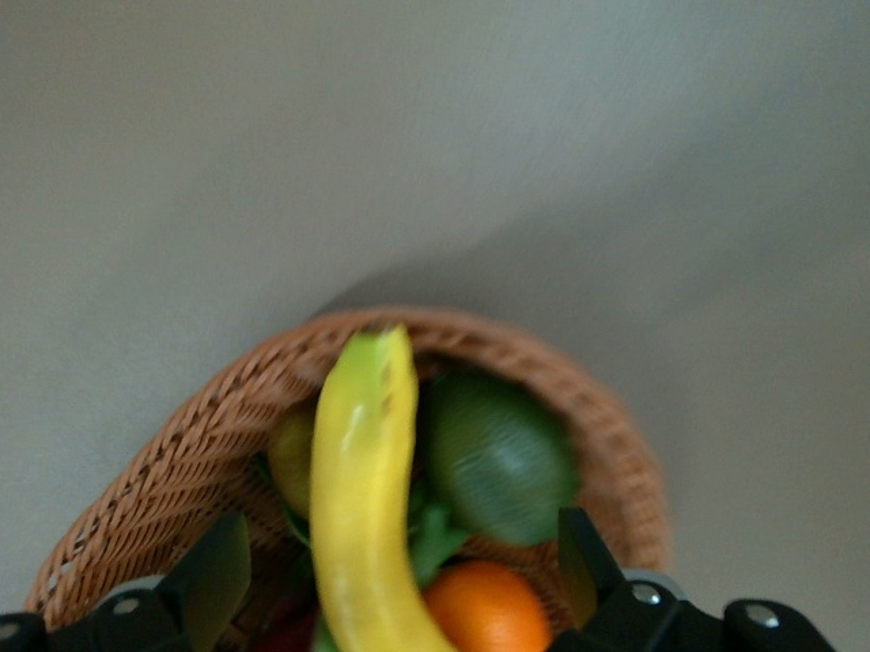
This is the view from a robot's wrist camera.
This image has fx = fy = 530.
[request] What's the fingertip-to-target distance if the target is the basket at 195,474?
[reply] 13.9 centimeters
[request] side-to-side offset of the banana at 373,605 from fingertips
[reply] 1.5 centimeters to the left
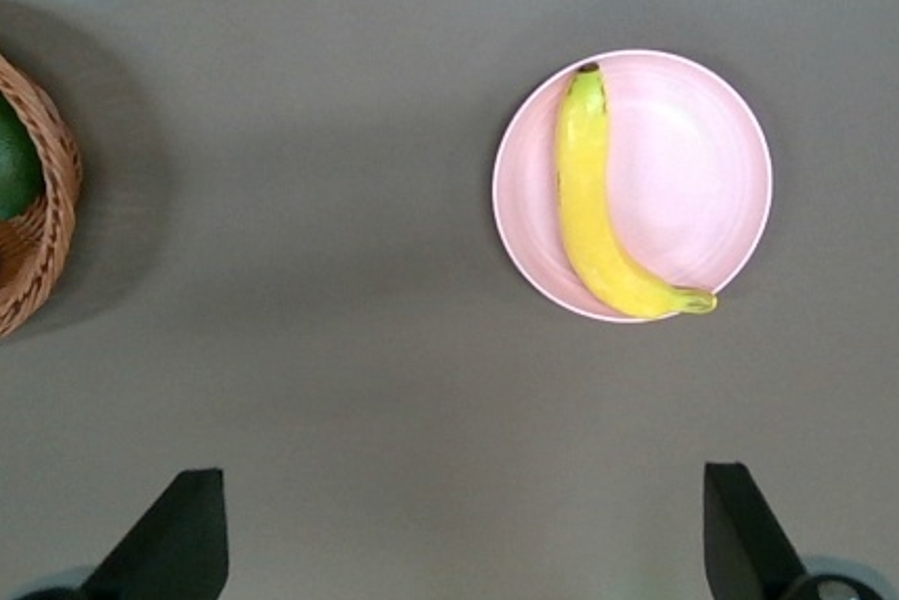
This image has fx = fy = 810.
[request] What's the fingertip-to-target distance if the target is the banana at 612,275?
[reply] 41.8 centimeters
